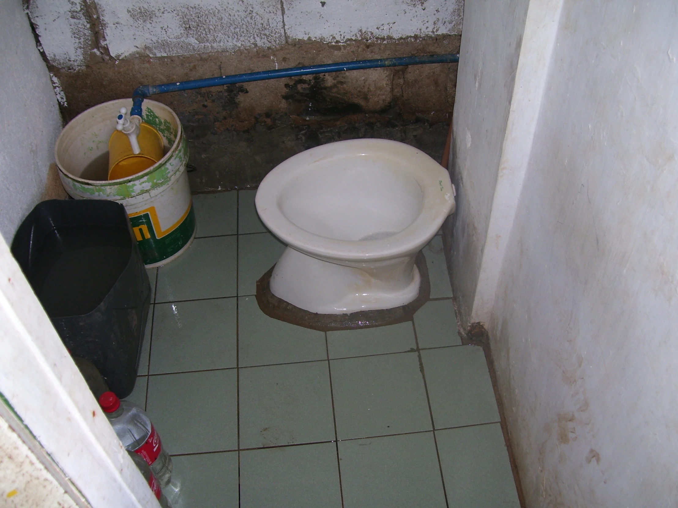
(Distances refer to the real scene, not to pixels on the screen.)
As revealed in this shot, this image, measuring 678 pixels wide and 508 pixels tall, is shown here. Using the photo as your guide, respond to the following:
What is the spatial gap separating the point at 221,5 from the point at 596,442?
160cm

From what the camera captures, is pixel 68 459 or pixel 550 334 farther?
pixel 550 334

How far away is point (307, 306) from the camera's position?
1805mm

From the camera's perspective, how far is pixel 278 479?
146cm

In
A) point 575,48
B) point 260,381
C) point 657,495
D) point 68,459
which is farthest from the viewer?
point 260,381

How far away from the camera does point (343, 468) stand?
1.47 m

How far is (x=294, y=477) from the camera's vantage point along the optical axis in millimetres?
1463

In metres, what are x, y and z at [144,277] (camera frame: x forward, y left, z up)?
(1.75, 0.63, -0.08)

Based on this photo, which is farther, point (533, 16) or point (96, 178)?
point (96, 178)

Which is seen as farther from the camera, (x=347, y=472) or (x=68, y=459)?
(x=347, y=472)

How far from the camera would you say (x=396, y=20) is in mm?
1797

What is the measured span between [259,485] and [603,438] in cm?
91

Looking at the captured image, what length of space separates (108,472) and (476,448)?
1.13 m

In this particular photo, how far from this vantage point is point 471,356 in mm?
1684

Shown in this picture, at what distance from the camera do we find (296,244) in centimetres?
147

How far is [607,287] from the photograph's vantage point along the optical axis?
86 cm

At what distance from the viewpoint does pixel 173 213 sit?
1857mm

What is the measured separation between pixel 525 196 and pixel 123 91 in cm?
143

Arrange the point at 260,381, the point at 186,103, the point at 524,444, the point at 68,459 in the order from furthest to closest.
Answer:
1. the point at 186,103
2. the point at 260,381
3. the point at 524,444
4. the point at 68,459

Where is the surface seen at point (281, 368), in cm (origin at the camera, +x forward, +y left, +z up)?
(168, 18, -36)

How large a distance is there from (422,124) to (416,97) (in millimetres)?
124

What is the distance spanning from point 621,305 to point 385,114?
4.58 ft

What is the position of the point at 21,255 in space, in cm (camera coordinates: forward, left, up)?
(150, 88, 0)
